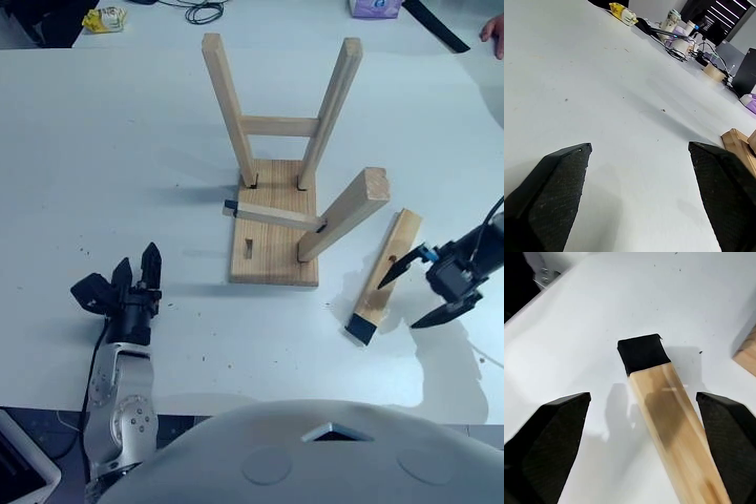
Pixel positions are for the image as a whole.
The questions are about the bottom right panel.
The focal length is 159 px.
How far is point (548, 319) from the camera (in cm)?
14.7
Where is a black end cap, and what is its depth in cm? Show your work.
Location: (640, 353)
Opposite edges: (621, 359), (662, 345)
Span in the image = √((662 - 621)² + (359 - 345)²) = 43 px
Actual span ≈ 4.1 cm
Depth = focal length · actual span / span in the image = 159 · 4.1 / 43 = 15.2 cm
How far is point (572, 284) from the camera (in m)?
0.158
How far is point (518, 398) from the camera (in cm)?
12.9
